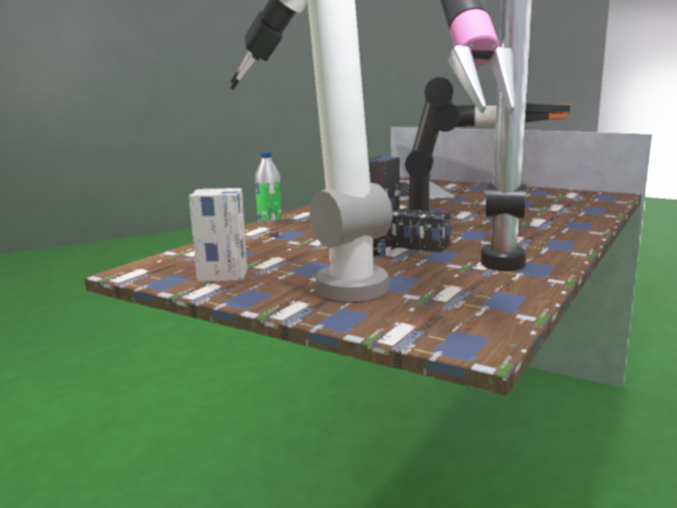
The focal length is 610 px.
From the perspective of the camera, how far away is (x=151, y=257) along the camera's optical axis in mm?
1390

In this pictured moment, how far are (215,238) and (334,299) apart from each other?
0.921 ft

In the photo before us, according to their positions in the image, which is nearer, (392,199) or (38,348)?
(392,199)

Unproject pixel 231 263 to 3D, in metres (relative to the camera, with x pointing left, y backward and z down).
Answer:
(0.212, -1.207, 0.019)

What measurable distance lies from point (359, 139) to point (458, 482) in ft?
3.468

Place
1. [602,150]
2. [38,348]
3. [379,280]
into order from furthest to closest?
[38,348] → [602,150] → [379,280]

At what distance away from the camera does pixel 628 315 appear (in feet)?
6.737

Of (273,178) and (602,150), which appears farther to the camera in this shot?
(602,150)

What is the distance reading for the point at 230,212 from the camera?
117.8cm

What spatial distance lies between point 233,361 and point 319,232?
1.433m

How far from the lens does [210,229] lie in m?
1.188

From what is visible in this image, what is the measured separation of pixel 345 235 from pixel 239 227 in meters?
0.253

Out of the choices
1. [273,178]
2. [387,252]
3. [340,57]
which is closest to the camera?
[340,57]

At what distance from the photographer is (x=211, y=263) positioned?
47.55 inches

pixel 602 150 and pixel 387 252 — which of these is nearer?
pixel 387 252

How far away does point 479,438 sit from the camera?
1850 millimetres

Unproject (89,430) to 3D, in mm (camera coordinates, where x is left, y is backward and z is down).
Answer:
(793, -1949, 562)

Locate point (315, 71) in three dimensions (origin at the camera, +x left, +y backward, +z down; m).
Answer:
(0.039, -1.046, -0.312)

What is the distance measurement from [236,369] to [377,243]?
1.188 meters

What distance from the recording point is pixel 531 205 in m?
1.824

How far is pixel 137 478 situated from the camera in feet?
5.614

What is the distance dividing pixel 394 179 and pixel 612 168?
76.5 cm

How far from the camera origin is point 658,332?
2.559 meters
